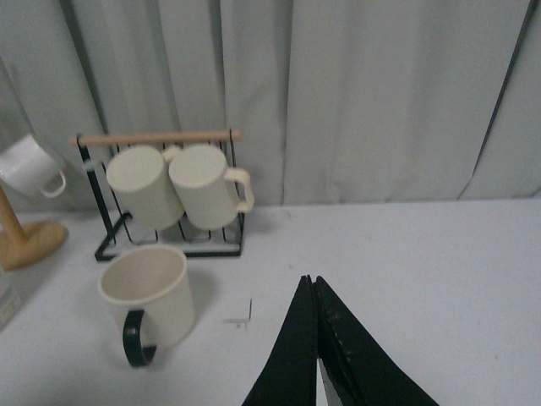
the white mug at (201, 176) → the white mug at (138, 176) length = 8 centimetres
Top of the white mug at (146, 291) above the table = 9 centimetres
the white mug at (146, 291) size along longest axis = 12 centimetres
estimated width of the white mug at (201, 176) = 9 centimetres
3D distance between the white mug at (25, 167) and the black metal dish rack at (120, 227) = 16 centimetres
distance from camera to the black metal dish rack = 56 centimetres
